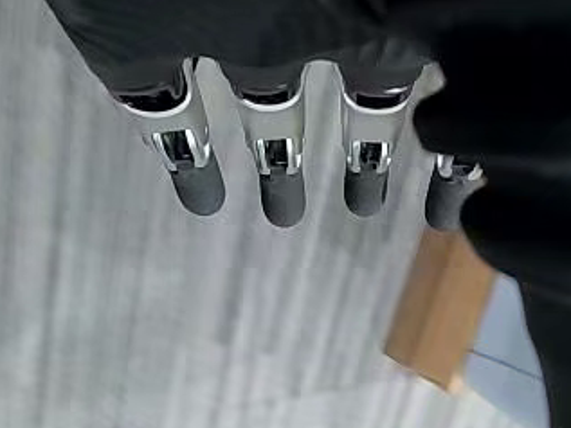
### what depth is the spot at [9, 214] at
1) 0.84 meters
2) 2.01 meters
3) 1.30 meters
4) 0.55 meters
4

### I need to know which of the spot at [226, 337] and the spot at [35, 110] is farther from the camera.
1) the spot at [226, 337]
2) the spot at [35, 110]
1

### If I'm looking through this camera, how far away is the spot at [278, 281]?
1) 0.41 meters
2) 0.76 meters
2

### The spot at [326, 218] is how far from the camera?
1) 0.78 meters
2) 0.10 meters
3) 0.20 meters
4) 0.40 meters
1

